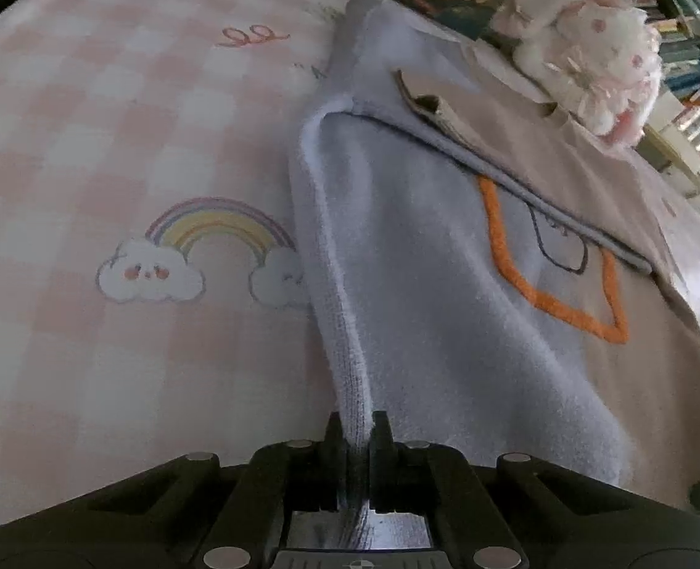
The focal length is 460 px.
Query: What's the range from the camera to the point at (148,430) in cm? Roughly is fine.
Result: 14
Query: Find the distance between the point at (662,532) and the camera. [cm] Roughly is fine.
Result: 5
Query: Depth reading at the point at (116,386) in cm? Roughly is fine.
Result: 14
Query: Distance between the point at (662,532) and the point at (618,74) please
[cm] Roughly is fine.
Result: 56
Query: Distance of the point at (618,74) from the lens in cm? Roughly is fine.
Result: 44
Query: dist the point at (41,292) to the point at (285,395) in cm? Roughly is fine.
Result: 10
